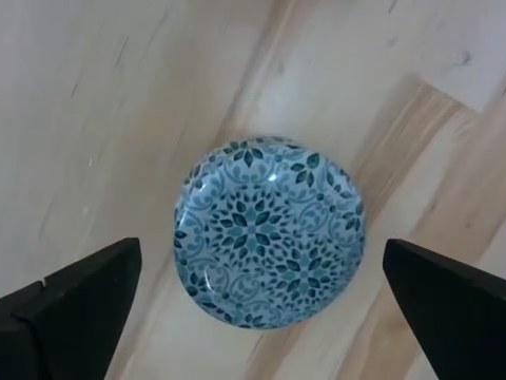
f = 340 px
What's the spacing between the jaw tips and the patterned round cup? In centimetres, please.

1.8

